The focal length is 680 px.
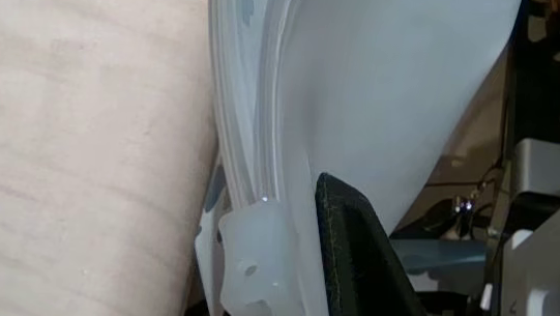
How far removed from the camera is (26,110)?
1.070ft

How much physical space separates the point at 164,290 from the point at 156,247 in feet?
0.067

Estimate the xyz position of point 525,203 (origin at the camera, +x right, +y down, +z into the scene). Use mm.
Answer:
(199, 38, 554)

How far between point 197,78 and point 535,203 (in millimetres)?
328

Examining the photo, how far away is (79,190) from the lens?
310 millimetres

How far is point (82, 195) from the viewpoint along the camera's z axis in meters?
0.309

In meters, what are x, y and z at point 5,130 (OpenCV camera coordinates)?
(-0.132, -0.013, 0.319)

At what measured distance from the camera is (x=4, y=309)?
278 mm

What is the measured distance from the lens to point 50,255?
0.293 m

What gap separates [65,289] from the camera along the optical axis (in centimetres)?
28.7

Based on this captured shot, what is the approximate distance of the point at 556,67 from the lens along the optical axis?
631mm

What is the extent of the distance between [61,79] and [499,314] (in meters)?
0.373

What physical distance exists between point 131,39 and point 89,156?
0.072 meters

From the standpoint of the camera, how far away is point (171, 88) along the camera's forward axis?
13.68 inches

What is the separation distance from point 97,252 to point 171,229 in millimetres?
37

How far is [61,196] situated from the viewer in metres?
0.307

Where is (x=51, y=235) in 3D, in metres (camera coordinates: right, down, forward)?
(-0.103, 0.035, 0.297)
